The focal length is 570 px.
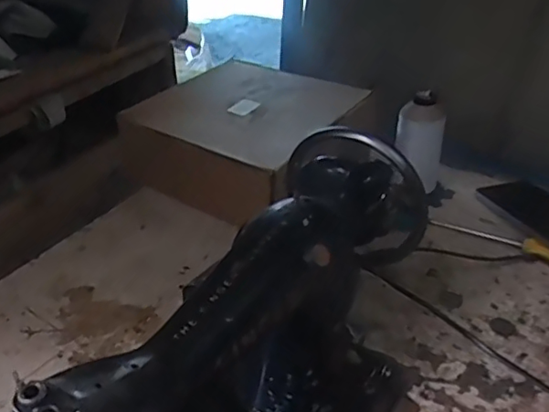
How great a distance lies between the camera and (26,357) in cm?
53.8

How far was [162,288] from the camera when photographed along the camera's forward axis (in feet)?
2.061

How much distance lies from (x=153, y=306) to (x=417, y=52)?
880 millimetres

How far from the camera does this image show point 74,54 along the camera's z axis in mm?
800

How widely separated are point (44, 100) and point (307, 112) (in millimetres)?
348

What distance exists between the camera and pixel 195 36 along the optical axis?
148.2cm

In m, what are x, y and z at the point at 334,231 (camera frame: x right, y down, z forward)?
(0.046, 0.020, 0.447)

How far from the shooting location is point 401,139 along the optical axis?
2.434 ft

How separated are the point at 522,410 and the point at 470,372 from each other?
0.164ft

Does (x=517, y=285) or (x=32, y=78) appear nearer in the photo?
(x=517, y=285)

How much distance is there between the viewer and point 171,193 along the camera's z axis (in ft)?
2.531

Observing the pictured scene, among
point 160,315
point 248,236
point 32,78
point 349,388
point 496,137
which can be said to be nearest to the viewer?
point 248,236

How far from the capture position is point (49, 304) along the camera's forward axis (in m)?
0.601

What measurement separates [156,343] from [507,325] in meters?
0.394

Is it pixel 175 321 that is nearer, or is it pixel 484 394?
pixel 175 321

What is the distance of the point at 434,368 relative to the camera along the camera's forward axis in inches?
21.50

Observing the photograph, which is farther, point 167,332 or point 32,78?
point 32,78

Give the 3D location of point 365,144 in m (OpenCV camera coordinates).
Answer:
(0.075, -0.051, 0.479)

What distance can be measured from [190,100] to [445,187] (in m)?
0.367

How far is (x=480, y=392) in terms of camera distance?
0.525 m

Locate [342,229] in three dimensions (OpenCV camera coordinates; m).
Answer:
(0.052, 0.018, 0.454)

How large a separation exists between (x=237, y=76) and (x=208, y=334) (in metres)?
0.575

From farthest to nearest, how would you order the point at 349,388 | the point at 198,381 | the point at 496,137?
1. the point at 496,137
2. the point at 349,388
3. the point at 198,381
